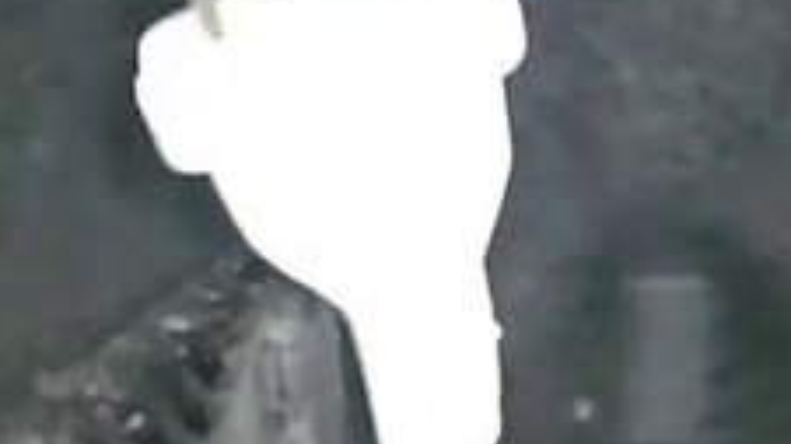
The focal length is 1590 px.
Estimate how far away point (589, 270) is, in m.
0.12
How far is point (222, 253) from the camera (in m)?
0.11
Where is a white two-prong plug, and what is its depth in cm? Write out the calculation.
Position in the image: (330, 89)
Opposite edges: (144, 116), (504, 122)
Size in the image = sqrt((504 - 144)^2 + (122 - 116)^2) = 360 px
True size ≈ 2.4 cm
Depth = focal length * true size / size in the image = 1590 * 2.4 / 360 = 10.6 cm
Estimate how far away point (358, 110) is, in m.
0.10
